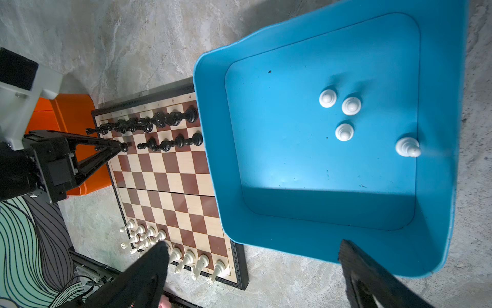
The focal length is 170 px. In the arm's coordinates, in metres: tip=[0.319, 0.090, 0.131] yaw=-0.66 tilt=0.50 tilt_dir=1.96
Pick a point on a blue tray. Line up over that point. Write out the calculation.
Blue tray: pixel (310, 189)
Where the gripper would land: (295, 175)
Gap right in the picture: about 0.017 m
Gap up in the picture: about -0.014 m
Picture right, in the arm's axes = (cos(yaw), sin(yaw)) = (cos(-0.66), sin(-0.66)) = (0.790, -0.613)
Picture up, in the arm's axes = (-sin(yaw), cos(yaw)) = (0.613, 0.790)
Move = gap right * picture right + gap up * picture up = 0.017 * (0.790, -0.613) + (-0.014) * (0.613, 0.790) = (0.005, -0.021) m
New position = tip + move = (0.319, 0.090) + (0.005, -0.021) = (0.324, 0.069) m
Length of the move = sqrt(0.005^2 + (-0.021)^2) = 0.022 m
Already lined up (within 0.02 m)? 0.022 >= 0.02, so no
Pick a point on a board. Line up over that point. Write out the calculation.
Board: pixel (163, 185)
Where the gripper would land: (295, 175)
Gap right in the picture: about -0.213 m
Gap up in the picture: about -0.045 m
Picture right, in the arm's axes = (cos(yaw), sin(yaw)) = (cos(-0.66), sin(-0.66)) = (0.790, -0.613)
Picture up, in the arm's axes = (-sin(yaw), cos(yaw)) = (0.613, 0.790)
Move = gap right * picture right + gap up * picture up = -0.213 * (0.790, -0.613) + (-0.045) * (0.613, 0.790) = (-0.196, 0.095) m
New position = tip + move = (0.319, 0.090) + (-0.196, 0.095) = (0.123, 0.185) m
Length of the move = sqrt((-0.196)^2 + 0.095^2) = 0.218 m
Already lined up (within 0.02 m)? 0.218 >= 0.02, so no
